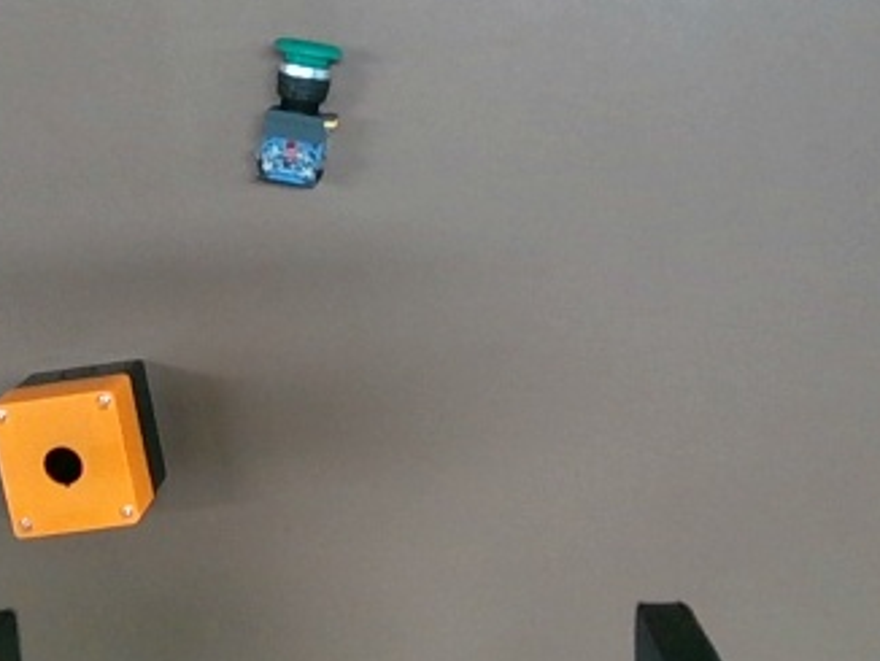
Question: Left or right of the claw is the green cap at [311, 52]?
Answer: I'm going with left.

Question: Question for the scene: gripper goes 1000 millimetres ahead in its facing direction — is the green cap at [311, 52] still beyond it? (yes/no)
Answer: no

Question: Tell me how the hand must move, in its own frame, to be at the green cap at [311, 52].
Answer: It's 31 millimetres to the left, 116 millimetres up and 415 millimetres forward.

